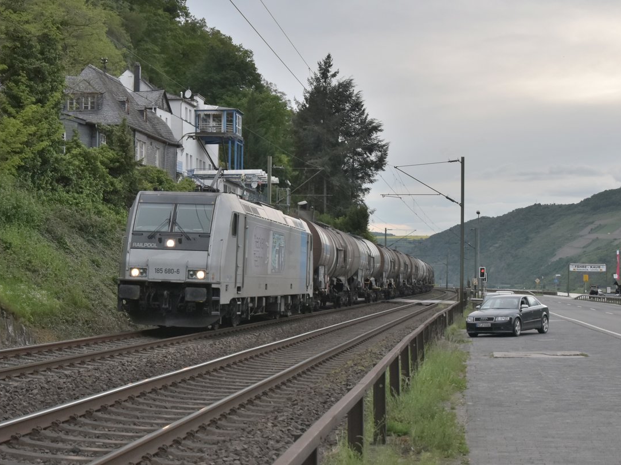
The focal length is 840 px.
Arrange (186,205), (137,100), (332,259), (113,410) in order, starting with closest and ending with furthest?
(113,410) < (186,205) < (332,259) < (137,100)

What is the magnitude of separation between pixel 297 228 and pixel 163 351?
12.9 m

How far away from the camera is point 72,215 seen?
26841 mm

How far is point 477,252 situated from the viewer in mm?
64906

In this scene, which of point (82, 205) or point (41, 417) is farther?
point (82, 205)

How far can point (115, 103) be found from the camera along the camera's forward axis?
53.8 meters

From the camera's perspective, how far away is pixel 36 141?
2621cm

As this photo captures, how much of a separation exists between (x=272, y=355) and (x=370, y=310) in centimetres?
2269

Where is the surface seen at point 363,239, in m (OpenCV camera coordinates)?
(2.93, 0.37, 46.51)

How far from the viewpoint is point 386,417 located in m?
8.14

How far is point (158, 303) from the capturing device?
18.8 m

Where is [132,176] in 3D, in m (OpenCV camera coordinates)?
(-7.20, -2.29, 33.89)

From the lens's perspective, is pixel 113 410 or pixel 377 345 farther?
pixel 377 345

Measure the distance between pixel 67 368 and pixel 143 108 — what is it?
47908 mm

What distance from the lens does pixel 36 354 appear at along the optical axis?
46.7 feet

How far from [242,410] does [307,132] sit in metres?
63.9

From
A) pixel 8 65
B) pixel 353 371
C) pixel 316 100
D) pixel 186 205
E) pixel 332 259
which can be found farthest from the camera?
pixel 316 100

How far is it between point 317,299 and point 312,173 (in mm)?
40011

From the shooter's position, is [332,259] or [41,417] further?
[332,259]

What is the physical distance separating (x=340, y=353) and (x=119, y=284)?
5.29 m

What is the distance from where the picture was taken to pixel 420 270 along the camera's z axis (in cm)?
7340

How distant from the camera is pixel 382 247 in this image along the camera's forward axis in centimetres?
5235

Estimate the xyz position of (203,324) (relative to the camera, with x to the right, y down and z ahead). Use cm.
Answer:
(-246, 213, 1920)
